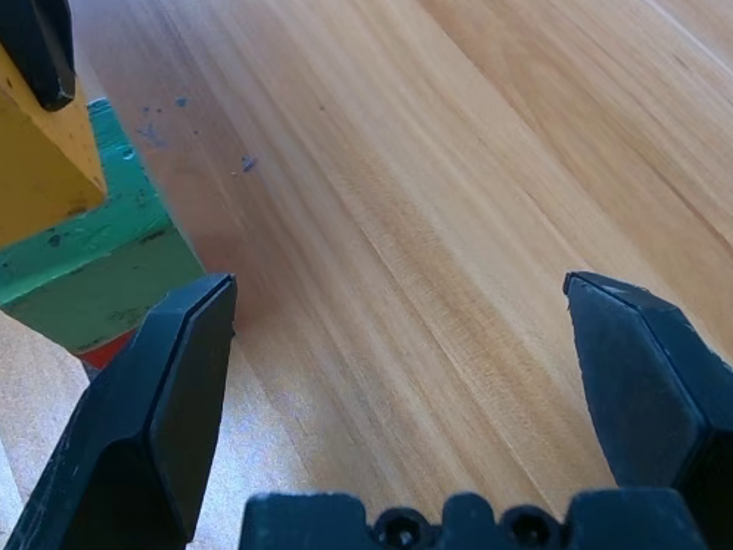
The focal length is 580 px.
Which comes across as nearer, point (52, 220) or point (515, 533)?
point (515, 533)

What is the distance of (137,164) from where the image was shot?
0.420 ft

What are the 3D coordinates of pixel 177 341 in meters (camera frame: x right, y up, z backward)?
(-0.030, -0.010, -0.091)

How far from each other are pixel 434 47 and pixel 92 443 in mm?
218

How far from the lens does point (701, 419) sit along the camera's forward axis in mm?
79

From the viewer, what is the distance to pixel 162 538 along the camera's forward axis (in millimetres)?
84

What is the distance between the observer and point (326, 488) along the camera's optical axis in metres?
0.175

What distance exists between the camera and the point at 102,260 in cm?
12.0

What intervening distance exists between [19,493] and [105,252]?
0.335 feet

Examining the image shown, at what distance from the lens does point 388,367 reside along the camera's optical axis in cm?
19.1

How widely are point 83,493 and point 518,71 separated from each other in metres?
0.226

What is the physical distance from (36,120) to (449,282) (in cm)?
14.5

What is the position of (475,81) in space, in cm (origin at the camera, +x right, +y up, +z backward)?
(4.4, 7.9, -23.8)

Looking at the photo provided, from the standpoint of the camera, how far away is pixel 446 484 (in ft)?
0.580

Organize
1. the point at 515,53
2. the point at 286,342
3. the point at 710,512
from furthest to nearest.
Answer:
the point at 515,53, the point at 286,342, the point at 710,512

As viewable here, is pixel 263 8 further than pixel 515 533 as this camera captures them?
Yes

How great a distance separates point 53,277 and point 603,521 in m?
0.109

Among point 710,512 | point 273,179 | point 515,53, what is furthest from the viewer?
point 515,53

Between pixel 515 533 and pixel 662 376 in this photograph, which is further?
pixel 662 376

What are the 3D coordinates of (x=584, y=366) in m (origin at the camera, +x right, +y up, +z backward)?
(0.042, -0.018, -0.115)

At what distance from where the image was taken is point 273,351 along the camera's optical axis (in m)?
0.192

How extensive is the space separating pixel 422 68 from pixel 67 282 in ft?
0.565

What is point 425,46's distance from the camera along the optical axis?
24.5 cm
